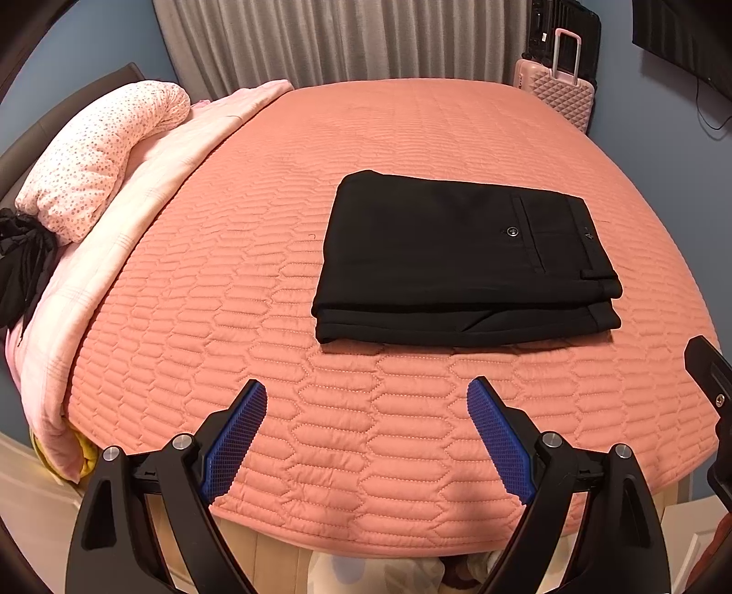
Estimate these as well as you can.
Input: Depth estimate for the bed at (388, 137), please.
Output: Approximately 50.6 cm.
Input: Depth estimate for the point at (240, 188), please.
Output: Approximately 45.0 cm.
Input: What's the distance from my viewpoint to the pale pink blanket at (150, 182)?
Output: Approximately 48.6 cm.
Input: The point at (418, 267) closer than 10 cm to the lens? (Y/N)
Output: N.
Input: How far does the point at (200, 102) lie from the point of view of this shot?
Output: Approximately 100.8 cm.
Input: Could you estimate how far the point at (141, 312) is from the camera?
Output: Approximately 30.8 cm.
